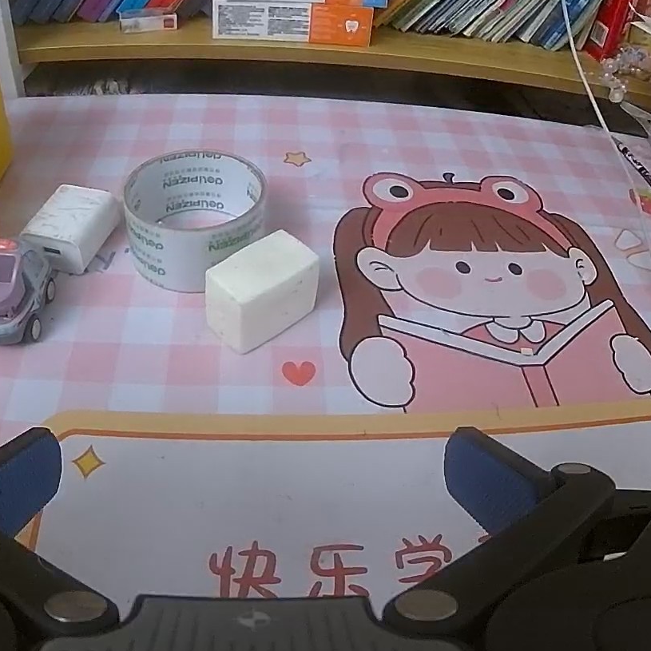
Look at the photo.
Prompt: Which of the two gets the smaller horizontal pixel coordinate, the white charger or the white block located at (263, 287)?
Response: The white charger

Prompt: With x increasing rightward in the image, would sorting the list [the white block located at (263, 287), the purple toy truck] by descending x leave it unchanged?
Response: Yes

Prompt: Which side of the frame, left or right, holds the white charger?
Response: Left

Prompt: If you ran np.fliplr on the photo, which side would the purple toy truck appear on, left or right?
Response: Right

